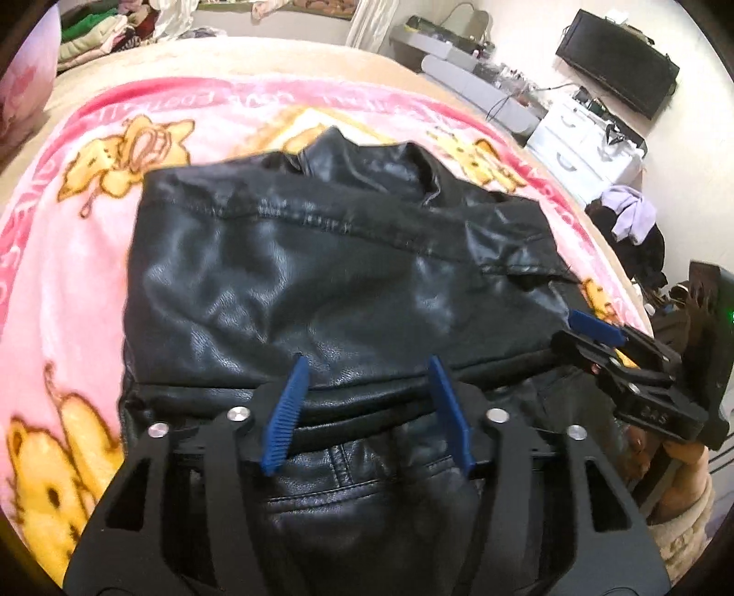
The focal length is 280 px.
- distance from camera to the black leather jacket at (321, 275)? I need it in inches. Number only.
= 6.1
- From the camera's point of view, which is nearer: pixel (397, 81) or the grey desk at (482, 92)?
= pixel (397, 81)
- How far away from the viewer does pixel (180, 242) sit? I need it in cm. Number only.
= 13.2
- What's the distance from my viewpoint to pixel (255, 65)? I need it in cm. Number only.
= 53.0
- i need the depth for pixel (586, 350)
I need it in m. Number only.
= 0.135
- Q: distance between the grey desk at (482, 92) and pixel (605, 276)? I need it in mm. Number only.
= 1603
